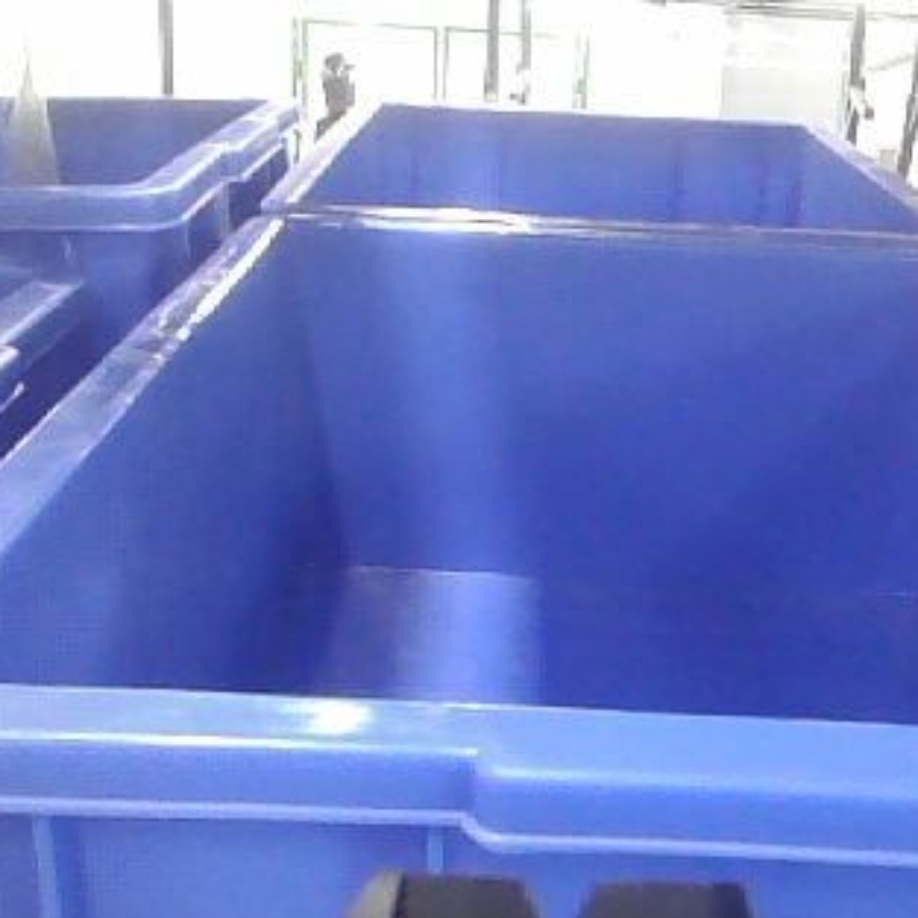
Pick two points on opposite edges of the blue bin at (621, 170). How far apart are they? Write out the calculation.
Actual span ≈ 33.9 cm
Edge pixels: (311, 155), (906, 185)
Apparent span = sqrt((906 - 311)^2 + (185 - 155)^2) = 596 px
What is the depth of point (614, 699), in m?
0.597
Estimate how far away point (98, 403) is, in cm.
38.6
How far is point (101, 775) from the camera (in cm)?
23.4
